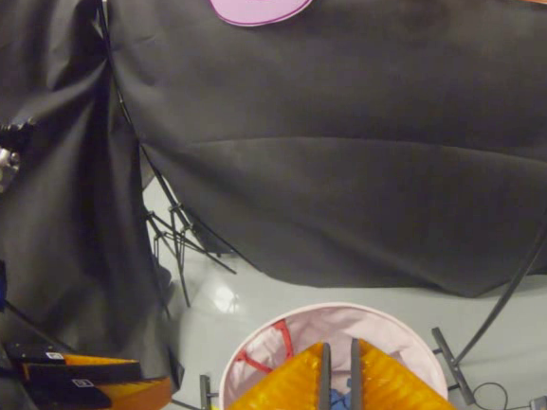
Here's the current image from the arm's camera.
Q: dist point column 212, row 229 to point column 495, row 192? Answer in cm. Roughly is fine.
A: 84 cm
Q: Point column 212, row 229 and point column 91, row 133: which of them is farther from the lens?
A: Point column 212, row 229
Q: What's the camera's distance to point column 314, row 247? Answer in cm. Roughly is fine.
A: 87 cm
